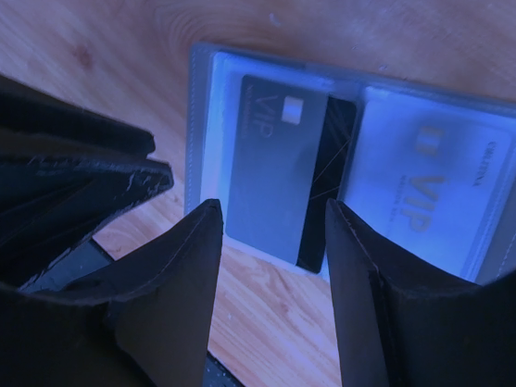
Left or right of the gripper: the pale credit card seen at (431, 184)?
Right.
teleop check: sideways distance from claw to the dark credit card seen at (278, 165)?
0.8 centimetres to the right.
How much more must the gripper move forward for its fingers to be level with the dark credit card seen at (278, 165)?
3.5 centimetres.
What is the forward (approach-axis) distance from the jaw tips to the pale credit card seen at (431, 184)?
1.3 centimetres.
